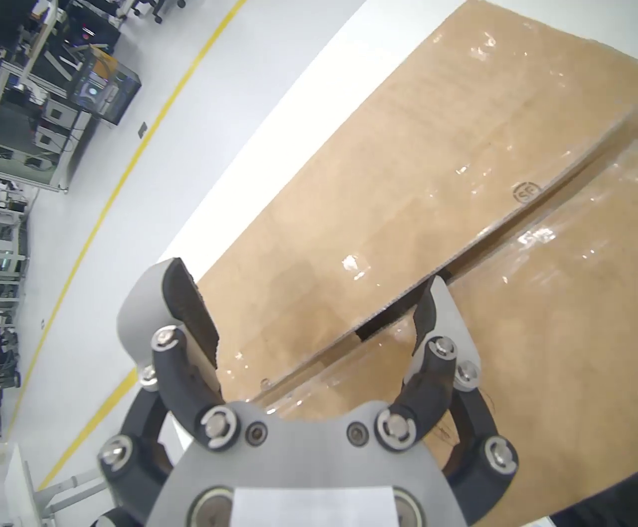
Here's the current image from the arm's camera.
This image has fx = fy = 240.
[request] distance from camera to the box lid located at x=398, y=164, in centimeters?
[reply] 14.0 cm
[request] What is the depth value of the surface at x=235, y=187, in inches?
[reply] 17.0 in
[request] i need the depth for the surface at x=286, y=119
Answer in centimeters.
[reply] 39.2 cm
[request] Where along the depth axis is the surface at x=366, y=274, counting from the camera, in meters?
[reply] 0.143 m
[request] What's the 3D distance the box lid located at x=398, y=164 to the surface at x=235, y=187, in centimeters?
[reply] 35.6 cm
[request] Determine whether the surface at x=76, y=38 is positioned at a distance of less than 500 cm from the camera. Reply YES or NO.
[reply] YES
